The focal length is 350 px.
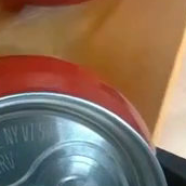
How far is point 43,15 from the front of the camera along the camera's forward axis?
205mm

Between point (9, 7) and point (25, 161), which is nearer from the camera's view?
point (25, 161)

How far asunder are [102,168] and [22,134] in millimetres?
17

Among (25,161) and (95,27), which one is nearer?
(25,161)

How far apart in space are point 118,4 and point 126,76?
4.4 centimetres

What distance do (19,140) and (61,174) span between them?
0.011 meters

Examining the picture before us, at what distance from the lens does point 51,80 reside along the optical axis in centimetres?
7.4

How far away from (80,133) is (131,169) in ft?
0.041

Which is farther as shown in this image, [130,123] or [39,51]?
[39,51]

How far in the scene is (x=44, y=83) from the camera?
7.3cm

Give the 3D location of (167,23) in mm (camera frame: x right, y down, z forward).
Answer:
(29, -29, 161)

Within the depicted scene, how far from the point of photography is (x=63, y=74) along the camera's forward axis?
0.255 feet

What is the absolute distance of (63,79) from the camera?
0.076 metres

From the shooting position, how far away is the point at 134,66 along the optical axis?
0.172 metres

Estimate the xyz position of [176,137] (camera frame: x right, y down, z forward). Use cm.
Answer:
(5.2, 3.0, 25.5)

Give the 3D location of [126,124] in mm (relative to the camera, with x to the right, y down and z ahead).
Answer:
(6, 6, 73)

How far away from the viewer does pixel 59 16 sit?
0.209 meters

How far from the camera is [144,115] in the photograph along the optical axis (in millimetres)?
157

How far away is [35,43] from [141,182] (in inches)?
5.68

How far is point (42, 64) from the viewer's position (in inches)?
3.17
